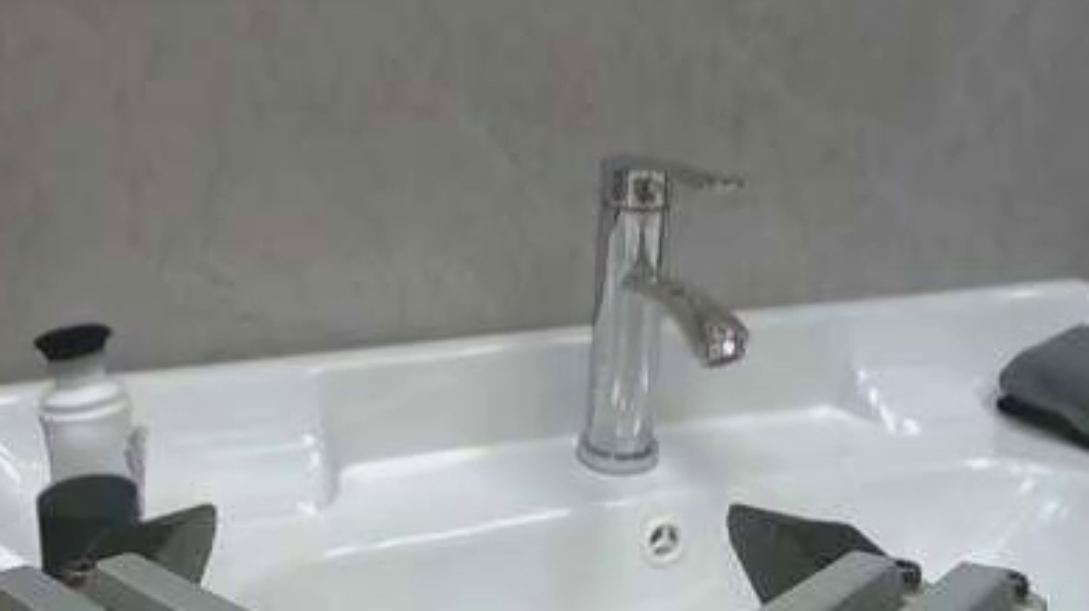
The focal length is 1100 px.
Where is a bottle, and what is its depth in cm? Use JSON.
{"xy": [87, 411], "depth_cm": 46.8}
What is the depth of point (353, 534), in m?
0.616
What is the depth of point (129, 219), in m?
0.660
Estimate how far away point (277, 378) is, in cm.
67.5
